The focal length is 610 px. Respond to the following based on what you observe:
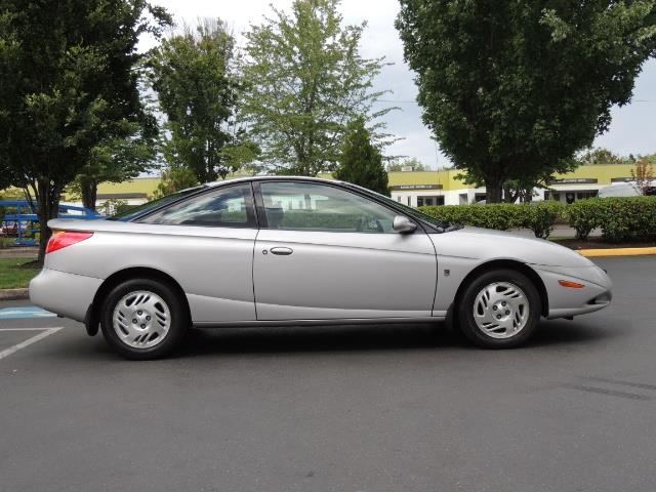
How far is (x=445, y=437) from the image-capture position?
3.38 meters

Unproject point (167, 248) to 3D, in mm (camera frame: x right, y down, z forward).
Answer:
(-1355, 22, 5109)

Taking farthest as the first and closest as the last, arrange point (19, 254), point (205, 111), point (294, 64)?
point (205, 111), point (294, 64), point (19, 254)

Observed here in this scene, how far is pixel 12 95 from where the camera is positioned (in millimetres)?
11766

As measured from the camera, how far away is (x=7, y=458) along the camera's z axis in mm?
3207

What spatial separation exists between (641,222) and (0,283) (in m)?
14.1

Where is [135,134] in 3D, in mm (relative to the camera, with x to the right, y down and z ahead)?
(-9420, -5451, 29656)

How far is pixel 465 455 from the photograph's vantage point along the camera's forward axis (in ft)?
10.3

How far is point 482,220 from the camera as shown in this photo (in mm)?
15164

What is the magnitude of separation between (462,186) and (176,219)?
5769 centimetres

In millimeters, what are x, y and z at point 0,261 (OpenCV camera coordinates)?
(-8440, 409, 15594)

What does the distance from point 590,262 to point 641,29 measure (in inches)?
461

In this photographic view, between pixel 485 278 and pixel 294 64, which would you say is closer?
pixel 485 278

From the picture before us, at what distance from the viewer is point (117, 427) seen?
362 centimetres

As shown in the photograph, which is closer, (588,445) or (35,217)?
(588,445)

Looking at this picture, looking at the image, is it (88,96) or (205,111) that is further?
(205,111)

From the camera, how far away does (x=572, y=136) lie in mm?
16906

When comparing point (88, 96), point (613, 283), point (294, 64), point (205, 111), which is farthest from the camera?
point (205, 111)

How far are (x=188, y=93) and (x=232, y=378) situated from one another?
2701 centimetres

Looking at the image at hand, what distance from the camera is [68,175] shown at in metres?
13.3

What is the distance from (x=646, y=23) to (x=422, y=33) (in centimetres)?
598

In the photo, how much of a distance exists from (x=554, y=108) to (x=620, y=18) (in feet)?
9.13

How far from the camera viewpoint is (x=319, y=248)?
5.14m
